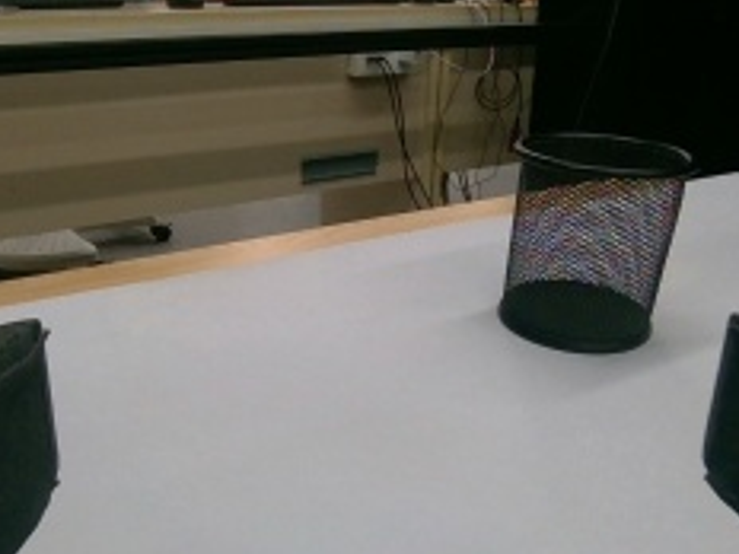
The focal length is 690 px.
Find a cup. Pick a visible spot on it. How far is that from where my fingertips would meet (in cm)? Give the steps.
Where the fingertips would meet: at (370, 341), depth ≈ 11.2 cm
Cup: at (594, 240), depth ≈ 33.6 cm
Forward = object depth - fingertip depth = 33.6 - 11.2 = 22.4 cm
Right of the fingertips ≈ 13.1 cm
Down from the fingertips ≈ -3.6 cm
Distance = √(forward² + right² + down²) = √(22.4² + 13.1² + (-3.6)²) = 26.2 cm
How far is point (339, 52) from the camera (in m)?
1.22
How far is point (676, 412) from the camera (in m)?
0.31
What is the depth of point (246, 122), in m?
1.54
